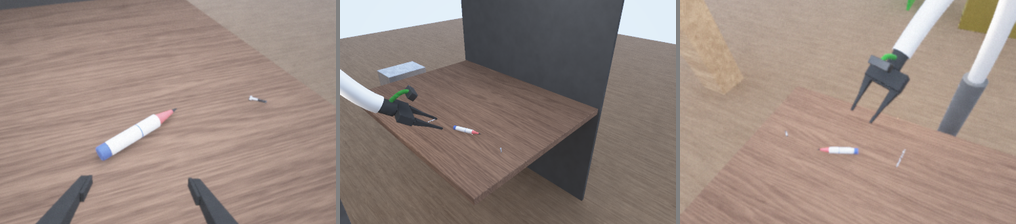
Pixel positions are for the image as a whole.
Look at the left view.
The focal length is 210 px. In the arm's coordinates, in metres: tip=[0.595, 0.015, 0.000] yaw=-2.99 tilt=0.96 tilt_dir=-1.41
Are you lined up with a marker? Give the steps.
Marker: at (131, 135)
Spot straight below the gripper: (140, 217)
Gap right in the image: about -0.013 m
Gap up in the image: about 0.088 m
Image right, in the arm's axes = (cos(yaw), sin(yaw)) = (cos(-2.99), sin(-2.99)) = (-0.989, -0.151)
Image up, in the arm's axes = (-sin(yaw), cos(yaw)) = (0.151, -0.989)
Move = gap right * image right + gap up * image up = -0.013 * (-0.989, -0.151) + 0.088 * (0.151, -0.989) = (0.026, -0.085) m
Goal = tip + move = (0.595, 0.015) + (0.026, -0.085) = (0.621, -0.070) m
Distance to move = sqrt(0.026^2 + (-0.085)^2) = 0.089 m
Lined up (within 0.02 m)? 0.089 >= 0.02, so no
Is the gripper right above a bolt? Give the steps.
Bolt: at (257, 100)
Spot straight below the gripper: (140, 217)
Gap right in the image: about 0.167 m
Gap up in the image: about 0.169 m
Image right, in the arm's axes = (cos(yaw), sin(yaw)) = (cos(-2.99), sin(-2.99)) = (-0.989, -0.151)
Image up, in the arm's axes = (-sin(yaw), cos(yaw)) = (0.151, -0.989)
Move = gap right * image right + gap up * image up = 0.167 * (-0.989, -0.151) + 0.169 * (0.151, -0.989) = (-0.140, -0.192) m
Goal = tip + move = (0.595, 0.015) + (-0.140, -0.192) = (0.455, -0.177) m
Distance to move = sqrt((-0.140)^2 + (-0.192)^2) = 0.238 m
Lined up (within 0.02 m)? 0.238 >= 0.02, so no
